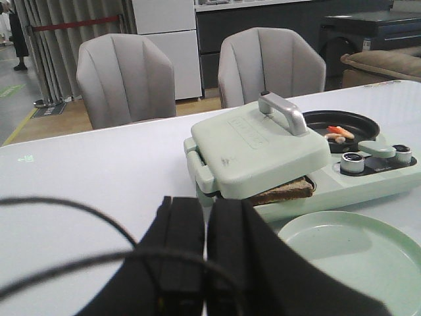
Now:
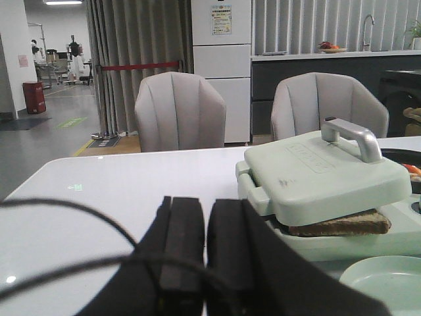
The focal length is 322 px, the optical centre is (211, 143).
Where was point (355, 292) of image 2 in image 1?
on the gripper
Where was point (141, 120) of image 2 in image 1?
[86, 89]
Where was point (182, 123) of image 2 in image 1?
[130, 88]
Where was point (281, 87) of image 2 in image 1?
[225, 45]
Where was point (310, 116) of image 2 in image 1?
[255, 72]
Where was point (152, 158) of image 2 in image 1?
[102, 136]
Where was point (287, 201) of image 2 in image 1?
[229, 180]
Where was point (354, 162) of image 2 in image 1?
[284, 136]
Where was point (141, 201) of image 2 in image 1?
[96, 185]
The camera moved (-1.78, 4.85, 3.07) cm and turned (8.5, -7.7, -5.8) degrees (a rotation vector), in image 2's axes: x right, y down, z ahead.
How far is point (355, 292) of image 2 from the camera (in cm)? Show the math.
In image 1: it moves with the camera, so can't triangulate
Estimated depth ~ 6.5 cm
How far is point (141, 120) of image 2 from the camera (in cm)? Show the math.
In image 1: (86, 89)
Lens distortion: small
With the camera's turn undone = (86, 89) rotated by (-8.5, 7.7, 5.8) degrees = (138, 129)
Shift in y = 129 - 120 = 9 px, too small to triangulate
Estimated depth ~ 161.0 cm
